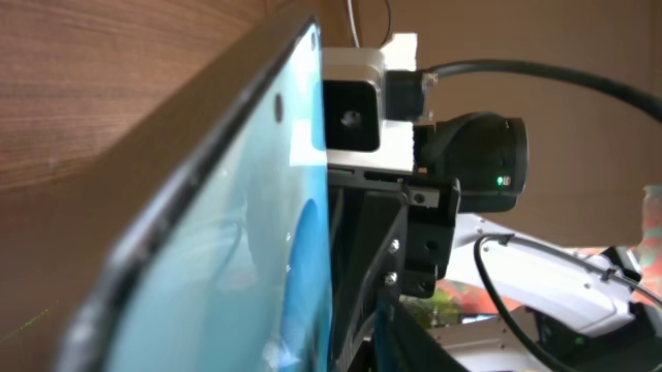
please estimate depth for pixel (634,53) Close to 76.1 centimetres.
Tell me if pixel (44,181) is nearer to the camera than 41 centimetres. yep
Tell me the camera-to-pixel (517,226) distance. Around 90.4 centimetres.
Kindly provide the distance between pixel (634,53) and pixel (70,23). Somewhere around 104.0 centimetres.
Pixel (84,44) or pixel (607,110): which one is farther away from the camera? pixel (607,110)
